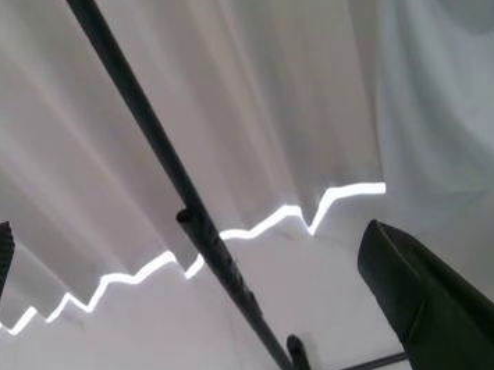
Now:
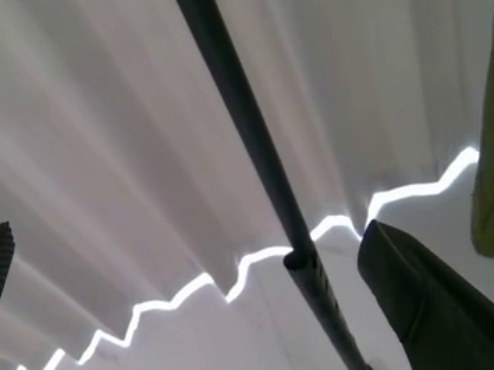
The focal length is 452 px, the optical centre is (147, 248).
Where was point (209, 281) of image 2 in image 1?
[172, 259]
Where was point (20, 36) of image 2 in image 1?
[3, 20]
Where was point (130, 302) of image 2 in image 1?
[98, 273]
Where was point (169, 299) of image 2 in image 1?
[133, 274]
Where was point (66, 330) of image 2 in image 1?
[38, 291]
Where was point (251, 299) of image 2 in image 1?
[206, 276]
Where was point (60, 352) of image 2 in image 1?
[32, 310]
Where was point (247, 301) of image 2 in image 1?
[203, 277]
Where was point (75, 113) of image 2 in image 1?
[51, 92]
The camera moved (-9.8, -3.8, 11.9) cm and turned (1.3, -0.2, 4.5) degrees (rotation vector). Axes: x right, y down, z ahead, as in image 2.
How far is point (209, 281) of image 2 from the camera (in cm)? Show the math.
Same point in image 1: (172, 259)
Lens distortion: small
With the camera's turn undone = (172, 259) rotated by (-1.3, 0.2, -4.5) degrees = (175, 267)
Parallax in x = 175 - 209 = -34 px
Pixels from centre = 175 - 147 = 28 px
Depth = (focal length * move right - pixels from centre * move ahead) / parallax = (452 * (-9.8) - 28 * 11.9) / (-34) = (-4429.6 - 333.2) / (-34) = -4762.8 / (-34) = 140.1 cm
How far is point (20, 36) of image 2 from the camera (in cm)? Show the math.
Same point in image 1: (3, 20)
Lens distortion: small
With the camera's turn undone = (3, 20) rotated by (-1.3, 0.2, -4.5) degrees = (-11, 45)
Parallax in x = -11 - 20 = -31 px
Pixels from centre = -11 - 147 = -158 px
Depth = (focal length * move right - pixels from centre * move ahead) / parallax = (452 * (-9.8) - (-158) * 11.9) / (-31) = (-4429.6 - (-1880.2)) / (-31) = -2549.4 / (-31) = 82.2 cm
